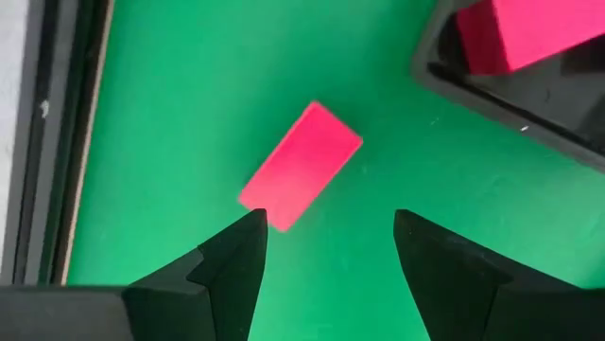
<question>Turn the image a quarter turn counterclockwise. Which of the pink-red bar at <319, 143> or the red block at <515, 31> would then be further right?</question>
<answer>The pink-red bar</answer>
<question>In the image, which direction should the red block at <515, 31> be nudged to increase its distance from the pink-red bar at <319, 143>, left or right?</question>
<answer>Right</answer>
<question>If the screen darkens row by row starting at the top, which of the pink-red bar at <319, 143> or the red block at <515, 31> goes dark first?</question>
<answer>The red block</answer>
